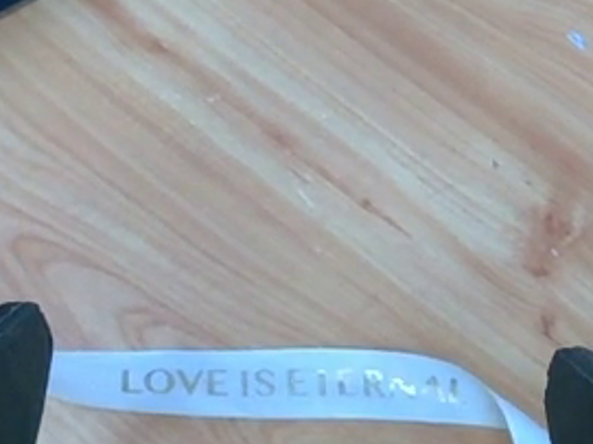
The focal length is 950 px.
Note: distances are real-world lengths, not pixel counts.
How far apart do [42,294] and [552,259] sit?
0.176m

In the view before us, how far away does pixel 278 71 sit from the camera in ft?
1.111

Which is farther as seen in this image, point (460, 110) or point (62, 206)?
point (460, 110)

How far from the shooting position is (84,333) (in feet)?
1.001

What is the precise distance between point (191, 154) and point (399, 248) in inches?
3.10

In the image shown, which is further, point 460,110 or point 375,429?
point 460,110

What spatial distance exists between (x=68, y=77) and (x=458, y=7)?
0.476 feet

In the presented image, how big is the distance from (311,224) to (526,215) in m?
0.078

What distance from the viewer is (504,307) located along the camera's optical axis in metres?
0.329

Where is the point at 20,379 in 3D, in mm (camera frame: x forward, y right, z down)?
(143, -42, 24)

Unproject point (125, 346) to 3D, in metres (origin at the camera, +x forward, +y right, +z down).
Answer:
(0.306, -0.056, 0.041)

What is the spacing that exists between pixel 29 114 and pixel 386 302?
0.137 m

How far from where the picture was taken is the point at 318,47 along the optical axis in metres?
0.343

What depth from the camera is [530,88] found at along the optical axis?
1.153 feet

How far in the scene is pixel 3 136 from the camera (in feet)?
1.042

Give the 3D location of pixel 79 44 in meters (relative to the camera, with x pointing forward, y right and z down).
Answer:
(0.330, -0.076, -0.062)

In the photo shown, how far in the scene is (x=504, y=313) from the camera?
1.076ft

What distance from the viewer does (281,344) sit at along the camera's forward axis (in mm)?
314

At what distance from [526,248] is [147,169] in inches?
5.33

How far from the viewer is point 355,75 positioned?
342mm
